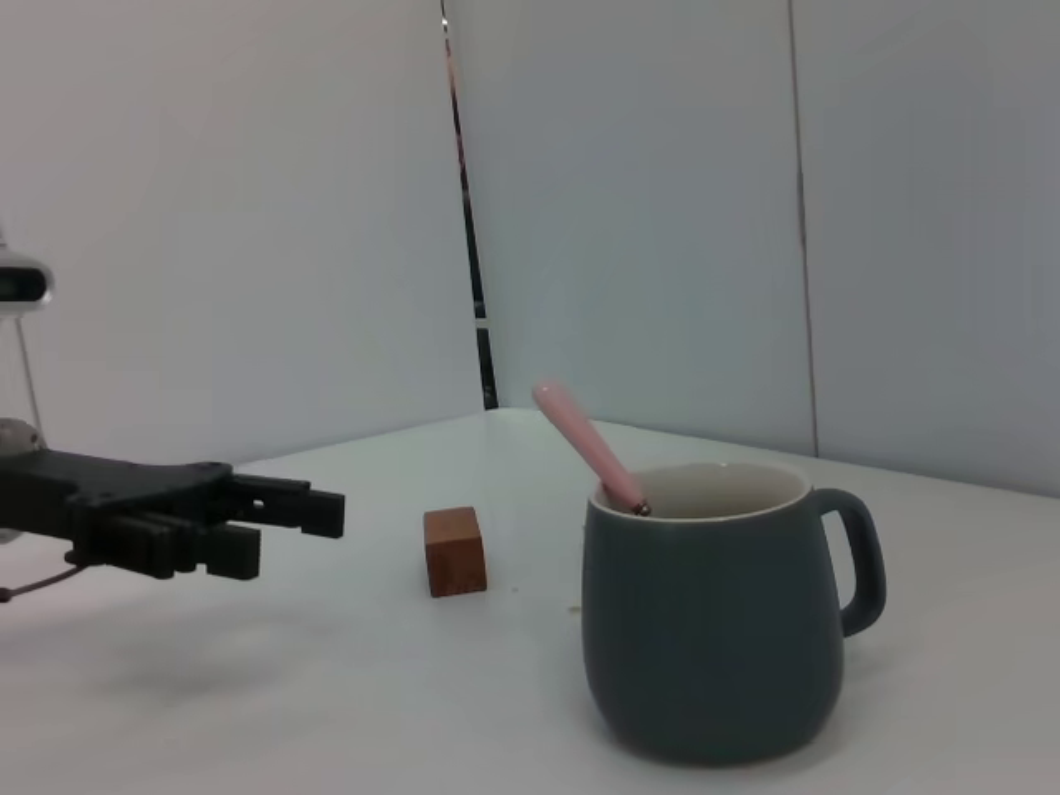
From this vantage point, how far off is the cup in millimetres?

343

In this image, is the cup narrower than 70 mm? True or false?

False.

